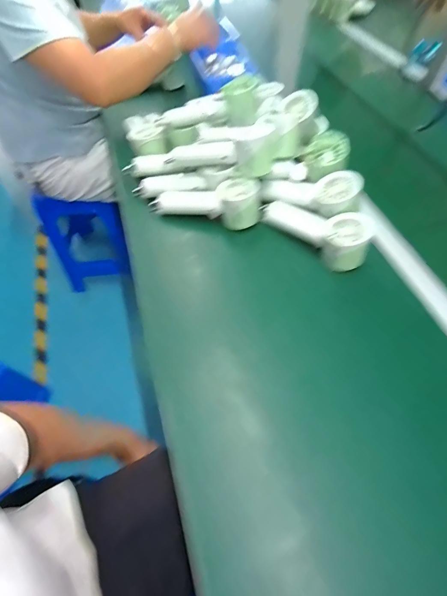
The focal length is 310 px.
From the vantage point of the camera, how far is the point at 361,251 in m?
0.448

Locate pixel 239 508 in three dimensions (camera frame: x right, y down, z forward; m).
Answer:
(0.024, 0.327, 0.475)

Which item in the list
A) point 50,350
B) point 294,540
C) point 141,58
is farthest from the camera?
point 50,350

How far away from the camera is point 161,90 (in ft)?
2.668

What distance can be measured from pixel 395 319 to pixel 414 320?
2.8 centimetres

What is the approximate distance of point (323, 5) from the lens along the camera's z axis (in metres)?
1.124

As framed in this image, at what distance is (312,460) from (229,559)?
0.592ft

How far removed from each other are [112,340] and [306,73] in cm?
164.5

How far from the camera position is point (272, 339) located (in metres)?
0.592

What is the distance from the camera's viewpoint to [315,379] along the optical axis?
21.62 inches

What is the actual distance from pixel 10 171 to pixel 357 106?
6.455ft

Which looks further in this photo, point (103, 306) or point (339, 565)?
point (103, 306)

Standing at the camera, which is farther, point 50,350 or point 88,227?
point 88,227

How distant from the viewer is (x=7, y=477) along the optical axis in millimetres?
303

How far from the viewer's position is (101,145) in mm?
924

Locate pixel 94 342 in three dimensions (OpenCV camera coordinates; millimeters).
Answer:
(-482, 166, 1141)

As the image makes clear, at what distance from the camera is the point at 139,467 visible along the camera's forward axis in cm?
46.2

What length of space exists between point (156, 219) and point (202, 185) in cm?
10.2

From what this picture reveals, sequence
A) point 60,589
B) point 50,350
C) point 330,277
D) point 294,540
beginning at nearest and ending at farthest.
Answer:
1. point 60,589
2. point 294,540
3. point 330,277
4. point 50,350

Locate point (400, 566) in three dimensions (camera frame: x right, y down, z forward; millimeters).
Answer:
(195, 296, 337)

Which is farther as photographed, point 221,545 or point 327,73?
point 327,73

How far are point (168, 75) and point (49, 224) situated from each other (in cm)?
67.3

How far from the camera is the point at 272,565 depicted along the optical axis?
405mm
